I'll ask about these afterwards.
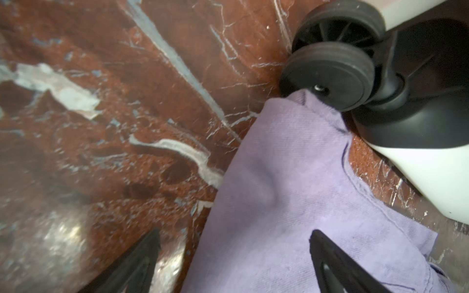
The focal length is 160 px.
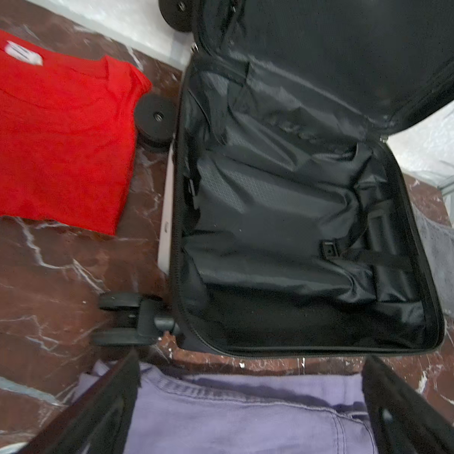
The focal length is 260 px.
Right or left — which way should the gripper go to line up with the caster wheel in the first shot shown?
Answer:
right
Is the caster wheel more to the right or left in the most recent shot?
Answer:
left
